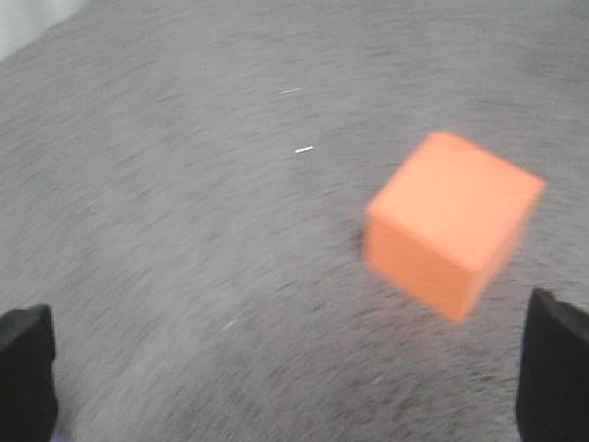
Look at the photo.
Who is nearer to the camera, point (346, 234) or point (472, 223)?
point (472, 223)
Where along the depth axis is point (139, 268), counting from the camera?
0.374 m
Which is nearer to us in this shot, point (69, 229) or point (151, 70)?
point (69, 229)
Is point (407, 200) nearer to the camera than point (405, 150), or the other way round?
point (407, 200)
